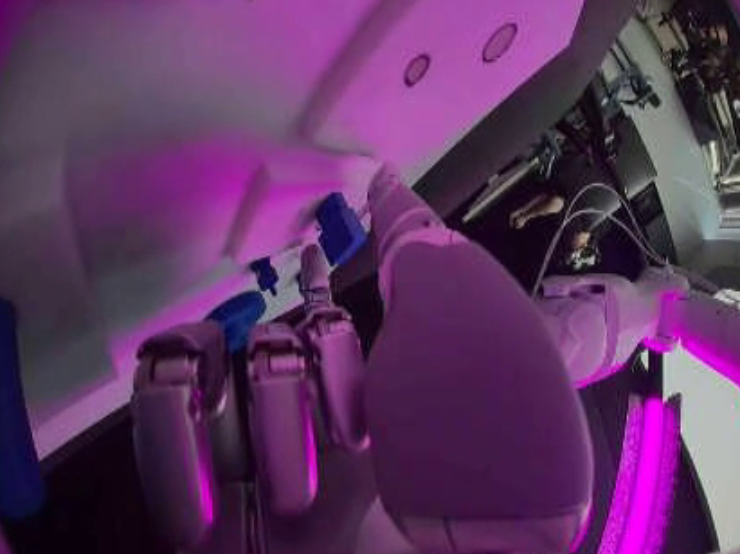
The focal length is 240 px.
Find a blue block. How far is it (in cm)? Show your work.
Position in the image: (341, 236)
Edges: (324, 202), (351, 256)
Apparent size = sqrt((351 - 324)^2 + (256 - 202)^2) = 60 px
True size: about 2.9 cm
Depth = focal length * true size / apparent size = 240 * 2.9 / 60 = 11.6 cm
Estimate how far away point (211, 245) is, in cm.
9.6
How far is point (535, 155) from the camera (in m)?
1.157
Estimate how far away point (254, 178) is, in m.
0.084
